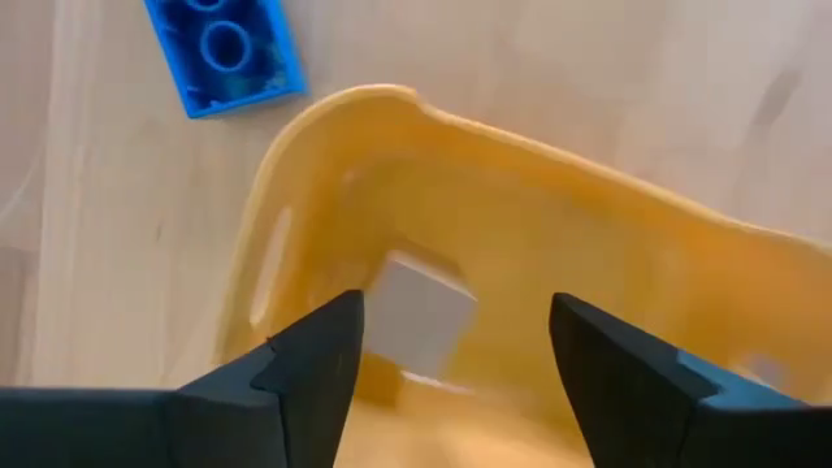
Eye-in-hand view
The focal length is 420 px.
Sorting the blue block at (224, 52) and the pale block at (419, 312) by pixel row counted from the top, largest first, which ends up first in the list: the blue block at (224, 52) or the pale block at (419, 312)?
A) the blue block
B) the pale block
B)
Suppose a detector swapped the horizontal pixel positions of the pale block at (419, 312) and the blue block at (224, 52), with x growing rightward. Would the x-value it gives the pale block at (419, 312) be too small or too large?
A) too large
B) too small
B)
Does nudging the pale block at (419, 312) toward the right edge of the picture mean closing in on the blue block at (224, 52) sideways?
A) no
B) yes
A)
If the photo were flipped upside down, which of the blue block at (224, 52) or the pale block at (419, 312) would end up nearer the top edge?
A) the blue block
B) the pale block
B)
Splitting the image down the middle and listing items per half, on which half's list, left or right, does the yellow tray at (546, 222) appear?
A) left
B) right
B)
Scanning sideways across the image, starting from which edge, right or left, would the yellow tray at (546, 222) turn up later?
A) left
B) right
A)
